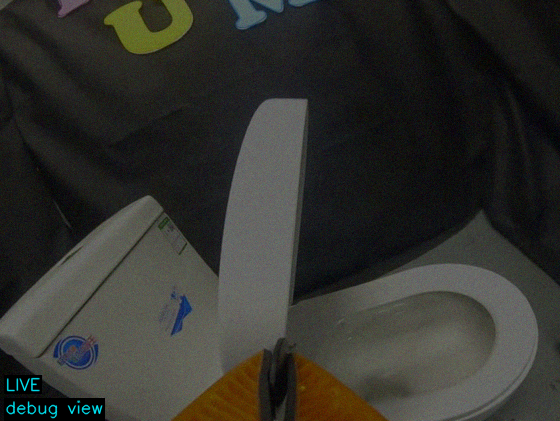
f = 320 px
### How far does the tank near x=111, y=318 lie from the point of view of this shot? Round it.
12 in.

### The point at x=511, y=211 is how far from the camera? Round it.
38 in.

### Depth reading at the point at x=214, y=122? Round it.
39 in.

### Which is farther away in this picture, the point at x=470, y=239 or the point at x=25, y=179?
The point at x=470, y=239.

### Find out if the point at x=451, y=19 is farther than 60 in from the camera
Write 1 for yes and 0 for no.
0

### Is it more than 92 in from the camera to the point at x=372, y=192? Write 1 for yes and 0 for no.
0

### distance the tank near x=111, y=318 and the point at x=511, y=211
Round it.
50 in.

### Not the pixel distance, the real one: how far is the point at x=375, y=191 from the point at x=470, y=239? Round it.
18 in.

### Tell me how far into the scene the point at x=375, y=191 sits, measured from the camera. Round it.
44 in.

